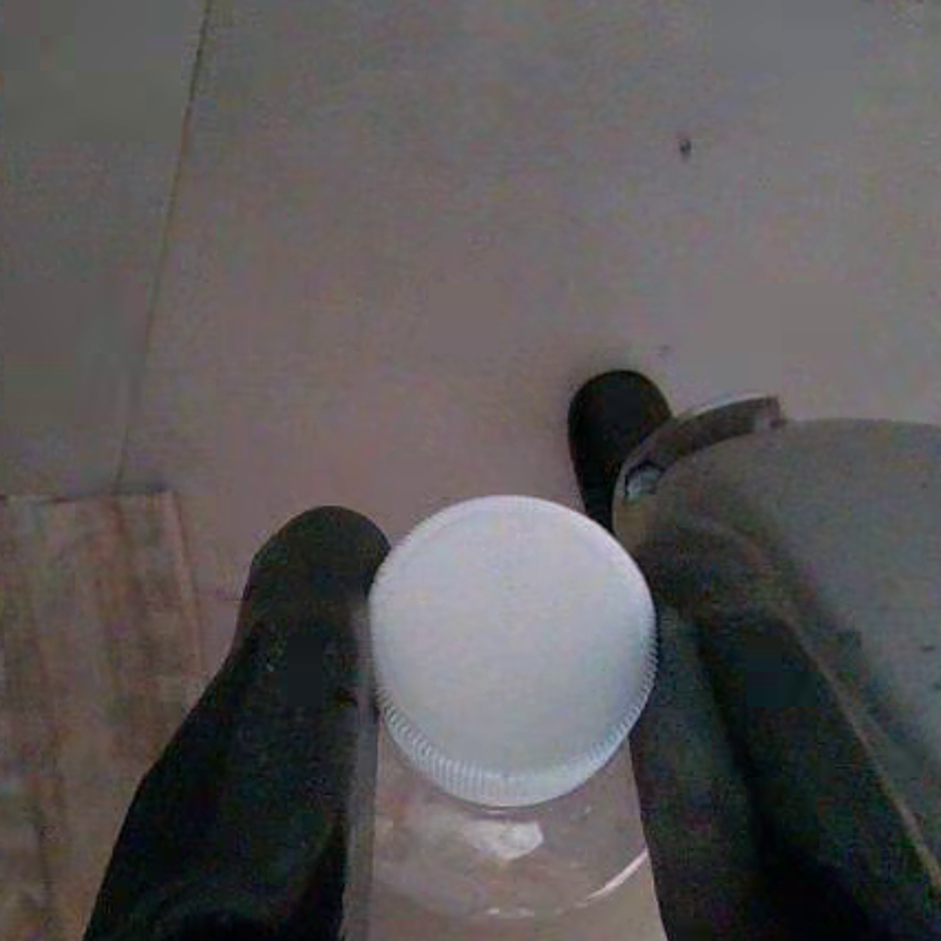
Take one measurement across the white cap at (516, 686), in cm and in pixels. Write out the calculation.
True size ≈ 3.0 cm
Edges: (505, 499), (524, 805)
Size in the image = √((524 - 505)² + (805 - 499)²) = 307 px
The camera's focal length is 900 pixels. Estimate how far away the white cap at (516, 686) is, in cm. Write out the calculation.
Depth = focal length × true size / size in the image = 900 × 3.0 / 307 = 8.8 cm
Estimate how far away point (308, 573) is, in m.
0.087
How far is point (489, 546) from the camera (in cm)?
8.7
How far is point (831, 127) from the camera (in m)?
0.563
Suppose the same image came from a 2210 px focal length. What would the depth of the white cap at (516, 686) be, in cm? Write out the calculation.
Depth = focal length × true size / size in the image = 2210 × 3.0 / 307 = 21.6 cm
